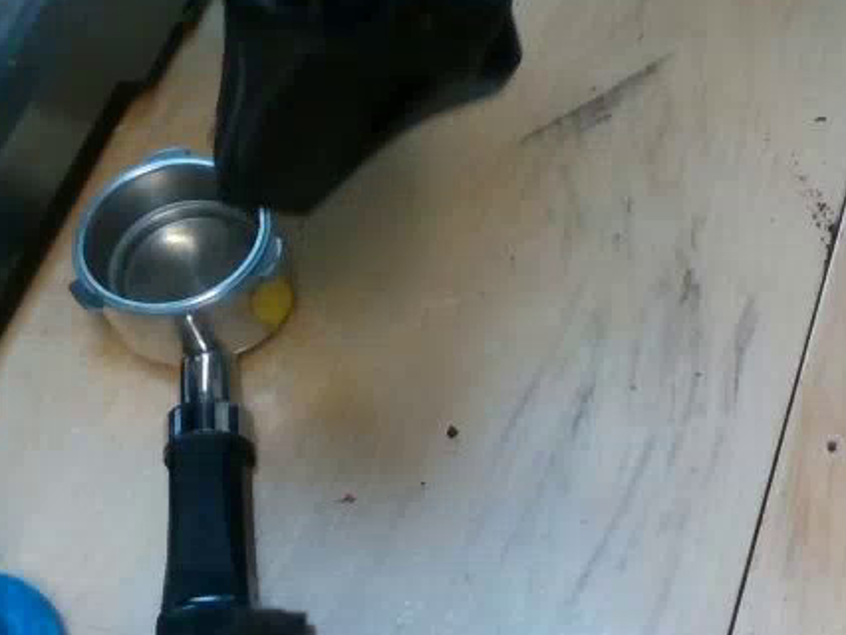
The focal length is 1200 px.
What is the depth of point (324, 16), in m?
0.202
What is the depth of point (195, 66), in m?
0.440
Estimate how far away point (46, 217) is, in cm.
39.3
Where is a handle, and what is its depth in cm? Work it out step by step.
Location: (211, 461)
Edge pixels: (168, 553), (250, 557)
Apparent size = √((250 - 168)² + (557 - 553)²) = 82 px
Physical size ≈ 2.2 cm
Depth = focal length × physical size / apparent size = 1200 × 2.2 / 82 = 32.2 cm
